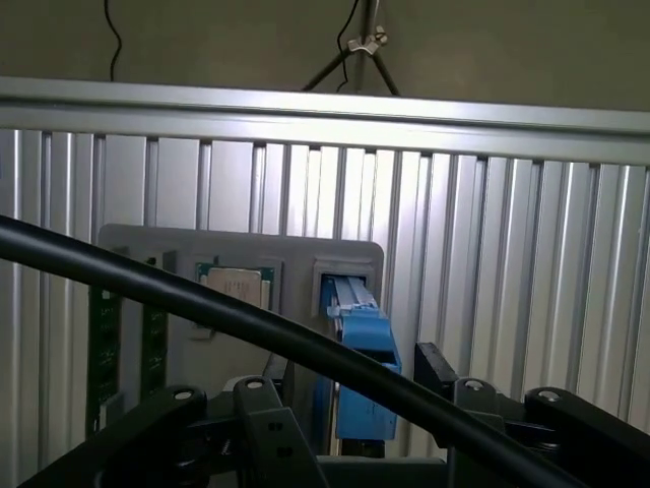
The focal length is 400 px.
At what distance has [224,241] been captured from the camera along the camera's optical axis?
11.21 inches

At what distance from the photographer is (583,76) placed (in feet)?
3.608

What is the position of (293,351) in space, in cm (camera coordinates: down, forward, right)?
(1.9, 7.4, -0.6)

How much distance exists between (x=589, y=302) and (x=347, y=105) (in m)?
0.227

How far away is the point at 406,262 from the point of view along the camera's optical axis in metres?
0.289

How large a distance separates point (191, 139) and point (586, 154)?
285 millimetres

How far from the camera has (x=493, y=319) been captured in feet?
0.954

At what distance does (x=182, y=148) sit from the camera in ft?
0.947

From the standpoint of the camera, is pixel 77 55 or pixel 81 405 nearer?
pixel 81 405

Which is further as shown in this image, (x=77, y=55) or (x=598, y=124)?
(x=77, y=55)

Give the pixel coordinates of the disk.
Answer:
[359, 334]

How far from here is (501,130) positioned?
11.22 inches

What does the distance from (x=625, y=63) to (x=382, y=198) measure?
122.9cm

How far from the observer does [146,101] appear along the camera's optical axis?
286 mm

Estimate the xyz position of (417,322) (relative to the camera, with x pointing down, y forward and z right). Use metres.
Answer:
(0.054, 0.292, 0.068)

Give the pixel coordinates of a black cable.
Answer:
(202, 300)

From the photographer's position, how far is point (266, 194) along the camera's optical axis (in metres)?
0.289

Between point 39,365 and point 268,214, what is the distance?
212 millimetres

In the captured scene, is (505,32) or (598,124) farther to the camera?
(505,32)
